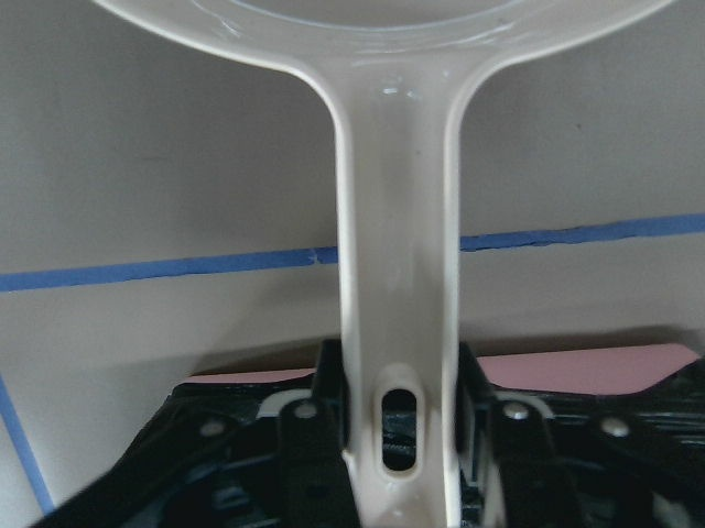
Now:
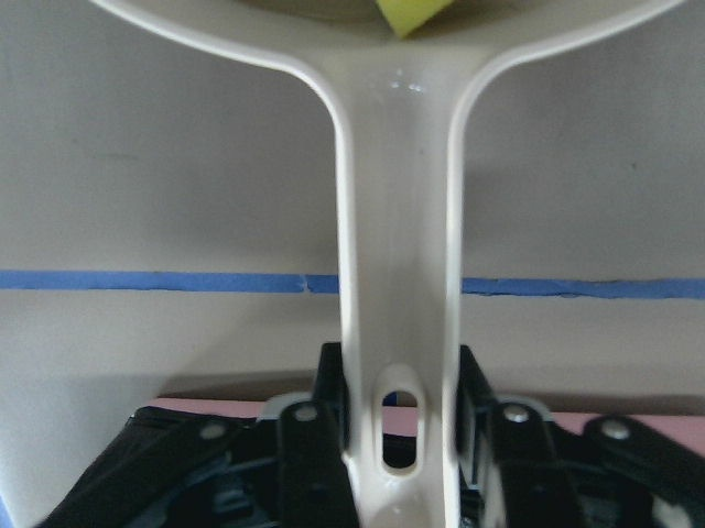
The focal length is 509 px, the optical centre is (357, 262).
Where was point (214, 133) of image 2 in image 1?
[229, 132]
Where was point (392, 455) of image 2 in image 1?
moved
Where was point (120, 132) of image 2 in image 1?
[150, 138]
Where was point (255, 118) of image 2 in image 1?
[262, 116]
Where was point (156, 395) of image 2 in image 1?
[191, 373]
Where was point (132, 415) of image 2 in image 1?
[170, 393]
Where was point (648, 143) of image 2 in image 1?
[587, 108]
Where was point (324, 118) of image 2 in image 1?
[320, 111]
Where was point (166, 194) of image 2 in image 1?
[192, 188]
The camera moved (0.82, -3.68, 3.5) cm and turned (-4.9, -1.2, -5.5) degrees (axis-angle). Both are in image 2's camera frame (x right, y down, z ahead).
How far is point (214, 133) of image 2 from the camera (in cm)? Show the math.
Match in image 1: (229, 132)
Lens distortion: small
With the camera's turn undone = (229, 132) rotated by (4.9, 1.2, 5.5) degrees = (252, 74)
Parallax in y = 74 - 133 = -59 px
Pixels from centre = 74 - 262 = -188 px
Depth = (focal length * move down - pixels from centre * move ahead) / parallax = (509 * (-3.68) - (-188) * 3.5) / (-59) = (-1873.12 - (-658)) / (-59) = -1215.12 / (-59) = 20.6 cm
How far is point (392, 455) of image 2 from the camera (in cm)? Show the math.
Match in image 1: it moved, so can't triangulate
Estimated depth ≈ 16.1 cm
